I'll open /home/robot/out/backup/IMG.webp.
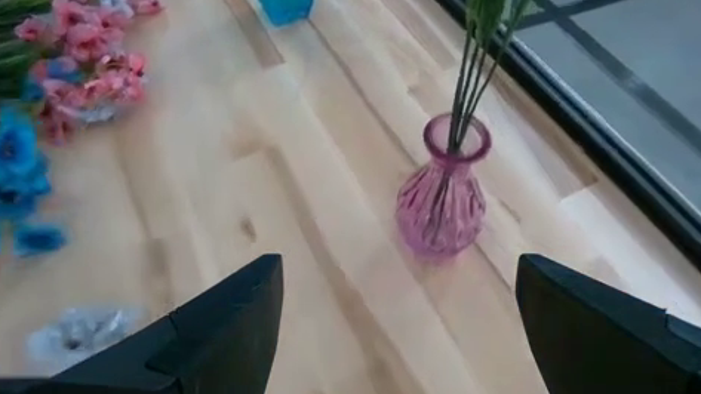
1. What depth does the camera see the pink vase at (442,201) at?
Approx. 0.291 m.
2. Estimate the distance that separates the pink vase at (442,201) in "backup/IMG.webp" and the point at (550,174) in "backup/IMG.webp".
Approx. 0.142 m.
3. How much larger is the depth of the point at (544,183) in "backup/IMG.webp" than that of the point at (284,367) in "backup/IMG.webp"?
Approx. 0.076 m.
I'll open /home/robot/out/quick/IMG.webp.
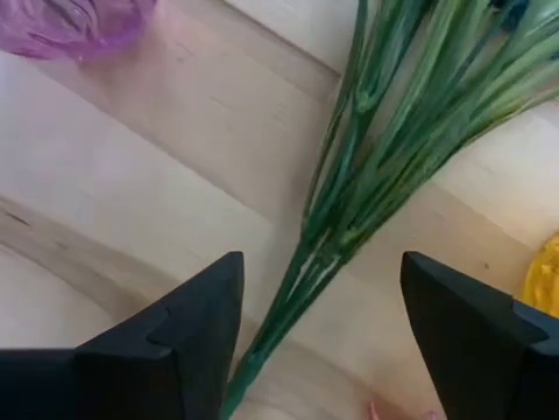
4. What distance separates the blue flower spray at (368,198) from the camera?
Approx. 0.129 m.
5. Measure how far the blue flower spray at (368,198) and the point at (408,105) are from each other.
Approx. 0.034 m.
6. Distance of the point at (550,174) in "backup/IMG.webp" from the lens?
Approx. 0.383 m.
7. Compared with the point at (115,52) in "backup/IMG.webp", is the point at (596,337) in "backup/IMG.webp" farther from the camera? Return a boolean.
False
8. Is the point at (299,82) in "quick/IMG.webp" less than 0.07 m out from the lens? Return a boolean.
False
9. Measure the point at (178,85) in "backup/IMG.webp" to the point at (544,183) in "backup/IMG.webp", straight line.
Approx. 0.338 m.
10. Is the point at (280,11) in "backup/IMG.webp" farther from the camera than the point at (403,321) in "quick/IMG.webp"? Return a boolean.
True
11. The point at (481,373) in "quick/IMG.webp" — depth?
Approx. 0.070 m.
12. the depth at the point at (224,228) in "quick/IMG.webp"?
Approx. 0.131 m.
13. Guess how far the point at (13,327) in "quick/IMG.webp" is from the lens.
Approx. 0.128 m.
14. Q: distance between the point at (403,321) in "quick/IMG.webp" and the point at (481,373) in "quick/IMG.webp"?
Approx. 0.064 m.
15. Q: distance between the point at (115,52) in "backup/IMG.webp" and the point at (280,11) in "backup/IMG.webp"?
Approx. 0.162 m.
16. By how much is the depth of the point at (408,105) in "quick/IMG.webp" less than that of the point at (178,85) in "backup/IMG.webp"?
0.330 m.
